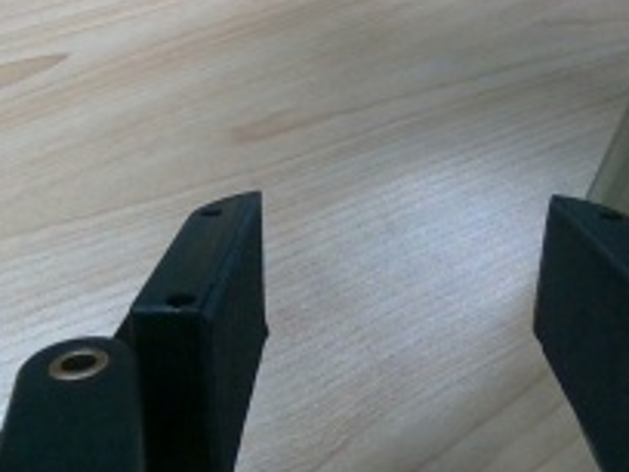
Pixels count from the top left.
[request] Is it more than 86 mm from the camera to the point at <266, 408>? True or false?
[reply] true
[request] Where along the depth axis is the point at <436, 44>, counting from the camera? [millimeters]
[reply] around 222 mm
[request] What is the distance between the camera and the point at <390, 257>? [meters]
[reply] around 0.179 m
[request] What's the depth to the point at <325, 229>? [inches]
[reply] around 7.2 in
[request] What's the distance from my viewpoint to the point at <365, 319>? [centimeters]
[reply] around 17.0 cm
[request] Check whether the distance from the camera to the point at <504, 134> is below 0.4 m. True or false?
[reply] true
